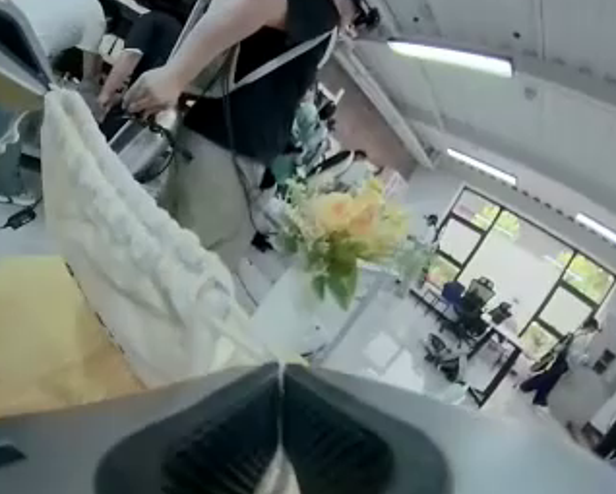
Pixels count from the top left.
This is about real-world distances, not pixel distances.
As the crow flies, the spot at pixel (x=473, y=26) to the spot at pixel (x=76, y=295) is ten feet.
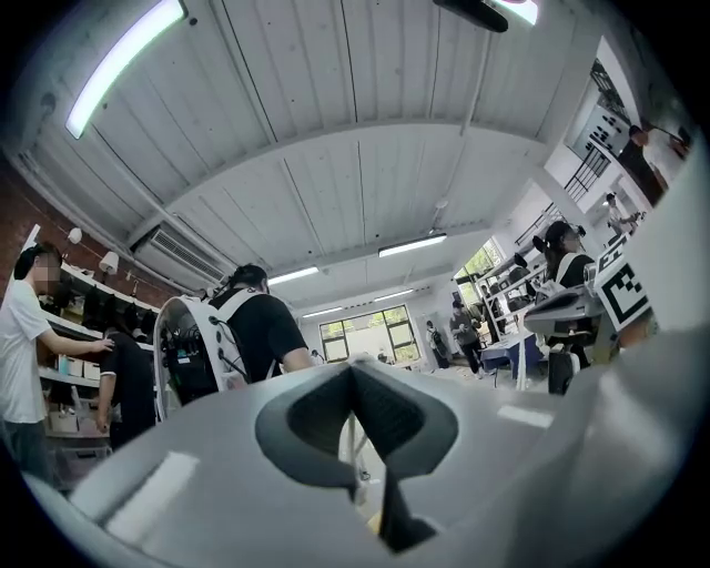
As the crow flies, the spot at pixel (x=344, y=270) to the spot at pixel (x=393, y=242) is four feet.
